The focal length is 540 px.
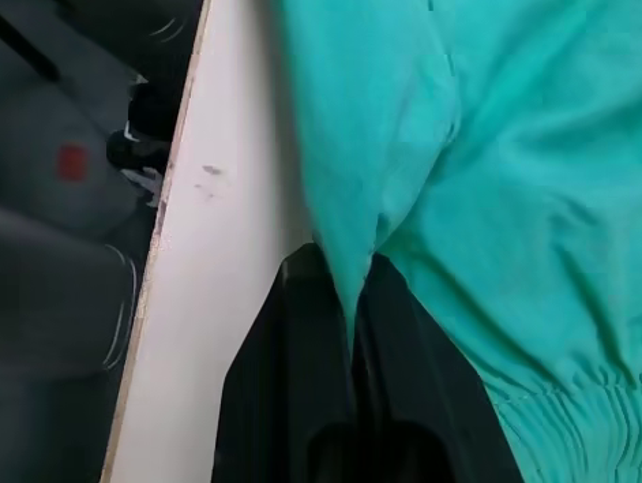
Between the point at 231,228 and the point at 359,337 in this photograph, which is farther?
the point at 231,228

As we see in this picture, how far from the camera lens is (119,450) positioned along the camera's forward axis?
108 mm

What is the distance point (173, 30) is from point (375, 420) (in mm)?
371

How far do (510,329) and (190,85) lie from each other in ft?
0.27

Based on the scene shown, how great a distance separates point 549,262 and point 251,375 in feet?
0.22

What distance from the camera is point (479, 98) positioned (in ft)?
0.37

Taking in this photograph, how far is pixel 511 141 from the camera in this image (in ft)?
0.36

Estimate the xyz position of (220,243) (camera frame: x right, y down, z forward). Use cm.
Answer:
(-2.1, 0.0, 10.9)

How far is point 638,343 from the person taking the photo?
110 mm

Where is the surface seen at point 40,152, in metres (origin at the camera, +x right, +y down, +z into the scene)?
(-0.454, -0.144, 0.824)

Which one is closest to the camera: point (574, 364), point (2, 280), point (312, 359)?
point (312, 359)

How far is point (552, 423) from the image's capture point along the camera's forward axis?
0.10 m

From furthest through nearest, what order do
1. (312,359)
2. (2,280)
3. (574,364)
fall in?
(2,280), (574,364), (312,359)

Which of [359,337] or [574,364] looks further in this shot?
[574,364]

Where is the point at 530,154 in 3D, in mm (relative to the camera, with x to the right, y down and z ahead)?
(42, -18, 111)

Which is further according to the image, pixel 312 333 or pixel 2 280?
pixel 2 280

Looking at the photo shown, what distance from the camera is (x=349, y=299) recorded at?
0.07m

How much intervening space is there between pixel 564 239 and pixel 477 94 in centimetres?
3.3

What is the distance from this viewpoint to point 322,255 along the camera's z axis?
81 millimetres

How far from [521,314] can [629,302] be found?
23mm

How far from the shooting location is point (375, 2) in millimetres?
94

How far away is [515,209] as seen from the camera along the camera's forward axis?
0.349 feet

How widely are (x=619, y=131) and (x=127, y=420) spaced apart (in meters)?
0.12
